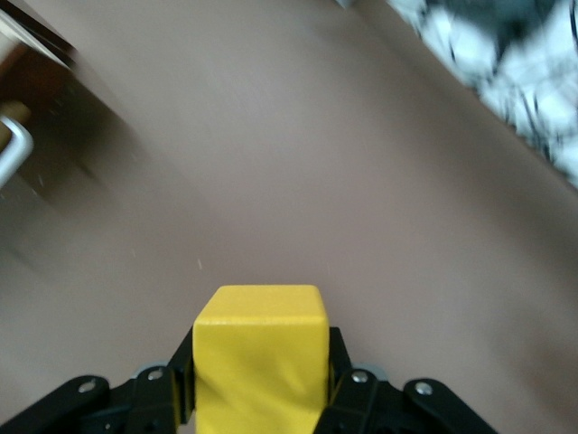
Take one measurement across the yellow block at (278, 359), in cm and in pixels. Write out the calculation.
Actual size: about 5.0 cm
Edges: (193, 359), (328, 359)
Size in pixels = 328 - 193 = 135 px
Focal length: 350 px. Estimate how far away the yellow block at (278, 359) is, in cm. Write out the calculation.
Distance from the camera = focal length * actual size / size in pixels = 350 * 5.0 / 135 = 13.0 cm
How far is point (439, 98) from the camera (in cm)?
50.4
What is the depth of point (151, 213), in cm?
52.7
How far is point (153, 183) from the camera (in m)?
0.526
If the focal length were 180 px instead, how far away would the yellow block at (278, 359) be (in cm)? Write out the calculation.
Distance from the camera = focal length * actual size / size in pixels = 180 * 5.0 / 135 = 6.7 cm
